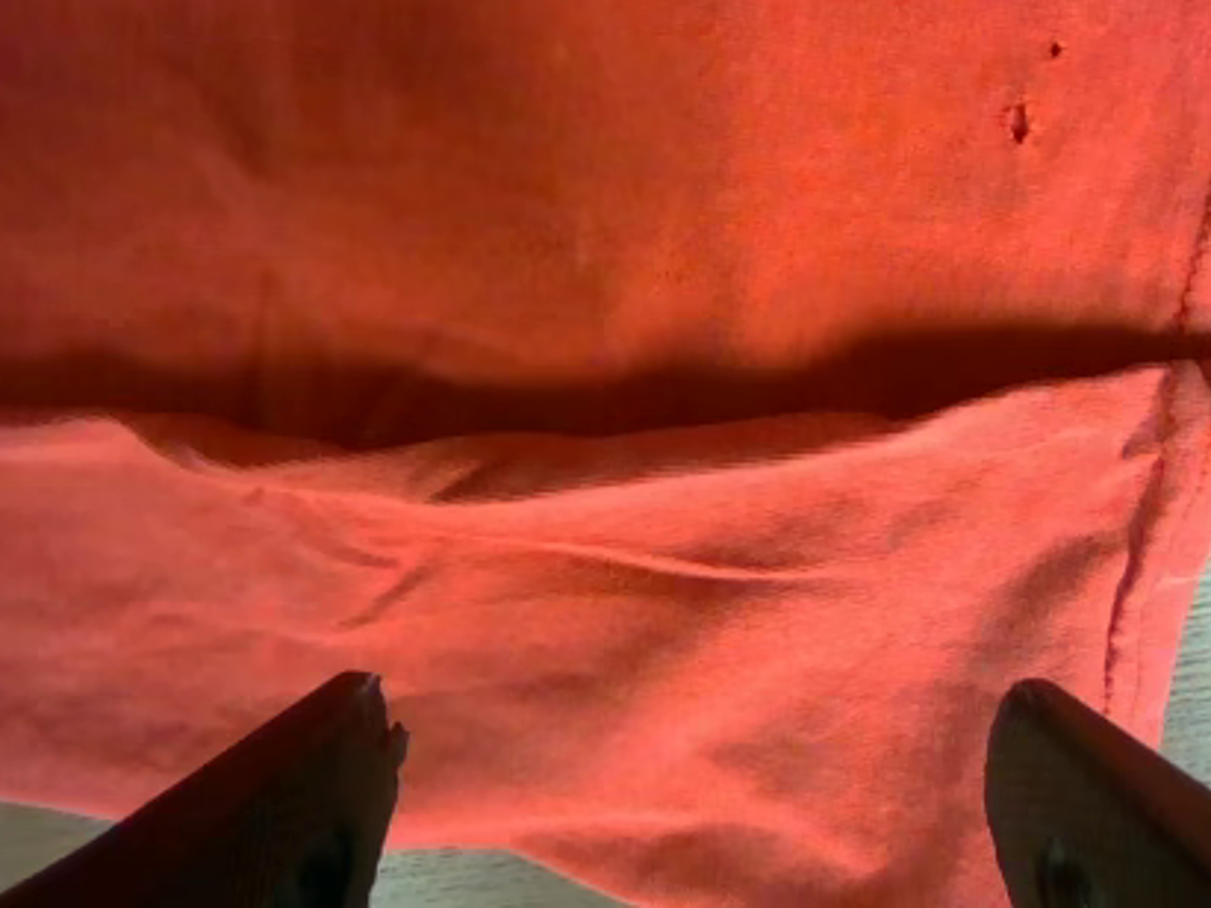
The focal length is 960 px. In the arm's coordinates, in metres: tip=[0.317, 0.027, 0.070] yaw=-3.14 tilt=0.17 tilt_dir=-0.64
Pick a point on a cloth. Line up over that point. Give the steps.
Cloth: at (517, 275)
Going straight down, the gripper lands at: (747, 450)
Gap right in the image ≈ -0.041 m
Gap up in the image ≈ 0.027 m
Image right, in the arm's axes = (cos(yaw), sin(yaw)) = (cos(-3.14), sin(-3.14)) = (-1.000, -0.002)
Image up, in the arm's axes = (-sin(yaw), cos(yaw)) = (0.002, -1.000)
Move = gap right × image right + gap up × image up = -0.041 × (-1.000, -0.002) + 0.027 × (0.002, -1.000) = (0.041, -0.027) m
Target = tip + move = (0.317, 0.027) + (0.041, -0.027) = (0.358, 0.000) m
Length of the move = √(0.041² + (-0.027)²) = 0.049 m
Lined up before moving (within 0.02 m)? 0.049 ≥ 0.02, so no
